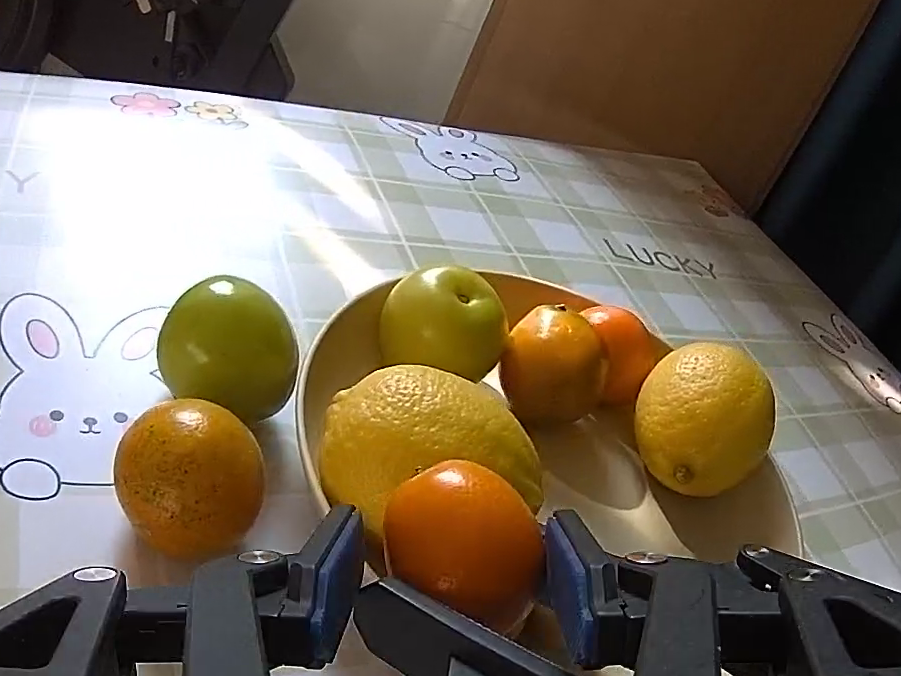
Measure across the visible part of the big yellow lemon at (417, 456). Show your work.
Actual size: about 5.7 cm
Edges: (321, 487), (520, 425)
Size in the image = sqrt((520 - 321)^2 + (487 - 425)^2) = 208 px
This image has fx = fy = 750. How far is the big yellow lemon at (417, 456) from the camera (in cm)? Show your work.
Distance from the camera = focal length * actual size / size in the image = 750 * 5.7 / 208 = 20.6 cm
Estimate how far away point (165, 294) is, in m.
0.27
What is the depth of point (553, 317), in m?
0.27
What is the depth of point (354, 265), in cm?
33.3
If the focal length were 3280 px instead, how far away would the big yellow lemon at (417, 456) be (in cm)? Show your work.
Distance from the camera = focal length * actual size / size in the image = 3280 * 5.7 / 208 = 89.9 cm
